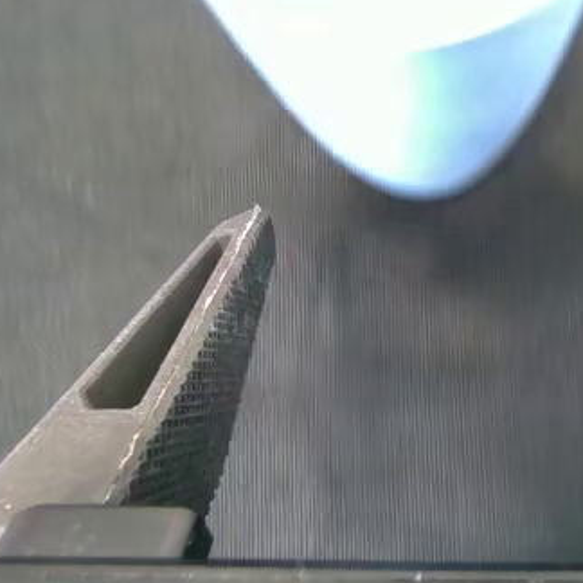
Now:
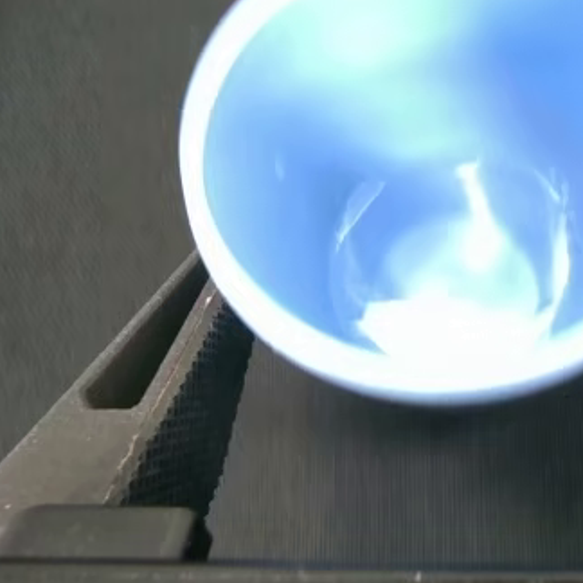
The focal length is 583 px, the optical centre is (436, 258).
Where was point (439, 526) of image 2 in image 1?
[413, 312]
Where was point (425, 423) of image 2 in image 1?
[397, 223]
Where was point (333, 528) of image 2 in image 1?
[314, 318]
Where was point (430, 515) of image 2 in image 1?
[404, 303]
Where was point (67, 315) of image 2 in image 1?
[43, 141]
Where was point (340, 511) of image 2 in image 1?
[320, 304]
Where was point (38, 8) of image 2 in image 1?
out of view
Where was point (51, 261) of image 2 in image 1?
[22, 92]
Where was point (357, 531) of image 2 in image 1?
[336, 320]
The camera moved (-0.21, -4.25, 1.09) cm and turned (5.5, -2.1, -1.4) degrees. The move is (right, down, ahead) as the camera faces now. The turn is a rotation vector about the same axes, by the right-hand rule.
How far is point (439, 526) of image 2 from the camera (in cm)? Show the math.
In image 1: (413, 312)
Lens distortion: small
Corrected for the turn = (413, 312) rotated by (-5.5, 2.1, 1.4) degrees = (432, 369)
Shift in y = 369 - 526 = -157 px
Pixels from centre = 369 - 258 = 111 px
Depth = (focal length × move down - pixels from centre × move ahead) / shift = (583 × (-4.25) - 111 × 1.09) / (-157) = (-2477.75 - 120.99) / (-157) = -2598.74 / (-157) = 16.6 cm
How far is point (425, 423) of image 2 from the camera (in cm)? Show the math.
In image 1: (397, 223)
Lens distortion: small
Corrected for the turn = (397, 223) rotated by (-5.5, 2.1, 1.4) degrees = (419, 278)
Shift in y = 278 - 423 = -145 px
Pixels from centre = 278 - 258 = 20 px
Depth = (focal length × move down - pixels from centre × move ahead) / shift = (583 × (-4.25) - 20 × 1.09) / (-145) = (-2477.75 - 21.8) / (-145) = -2499.55 / (-145) = 17.2 cm
